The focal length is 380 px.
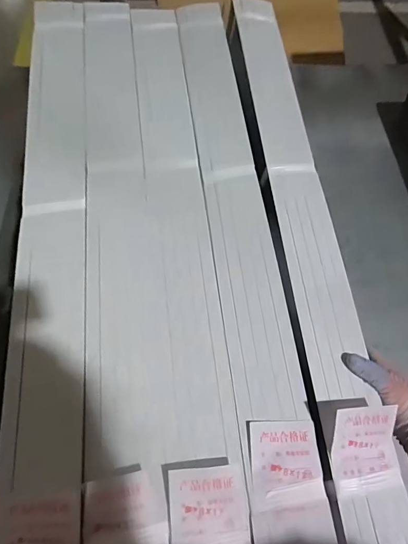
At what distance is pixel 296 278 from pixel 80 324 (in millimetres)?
287

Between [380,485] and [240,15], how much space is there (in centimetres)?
85.0

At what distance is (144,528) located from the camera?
36.9 cm

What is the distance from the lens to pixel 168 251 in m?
0.55

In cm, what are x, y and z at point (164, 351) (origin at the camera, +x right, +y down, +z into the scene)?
(-4.7, 10.1, 47.3)

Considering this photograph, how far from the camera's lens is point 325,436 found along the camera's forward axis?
1.340 feet

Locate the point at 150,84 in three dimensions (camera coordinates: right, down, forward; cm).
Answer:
(-8.9, -32.0, 72.3)

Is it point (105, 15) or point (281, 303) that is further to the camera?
point (105, 15)

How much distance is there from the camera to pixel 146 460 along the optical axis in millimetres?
404

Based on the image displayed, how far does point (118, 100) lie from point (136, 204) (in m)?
0.22

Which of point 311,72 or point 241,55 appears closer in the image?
point 241,55

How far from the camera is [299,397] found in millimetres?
435

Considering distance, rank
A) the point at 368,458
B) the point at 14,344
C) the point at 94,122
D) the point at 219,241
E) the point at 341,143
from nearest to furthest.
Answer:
the point at 368,458 → the point at 14,344 → the point at 219,241 → the point at 94,122 → the point at 341,143

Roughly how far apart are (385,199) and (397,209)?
3.3 cm

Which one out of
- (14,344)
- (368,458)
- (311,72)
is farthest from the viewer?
(311,72)

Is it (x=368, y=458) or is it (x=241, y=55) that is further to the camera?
(x=241, y=55)

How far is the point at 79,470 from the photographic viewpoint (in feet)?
1.31

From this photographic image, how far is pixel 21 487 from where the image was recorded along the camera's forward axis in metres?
0.39

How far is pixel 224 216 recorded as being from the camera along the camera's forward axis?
57.7 cm

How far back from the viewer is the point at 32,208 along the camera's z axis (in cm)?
57.8

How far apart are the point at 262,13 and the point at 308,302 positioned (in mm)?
637

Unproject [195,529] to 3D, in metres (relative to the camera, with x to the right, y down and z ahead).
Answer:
(-0.009, 0.265, 0.366)

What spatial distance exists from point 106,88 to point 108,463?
598mm
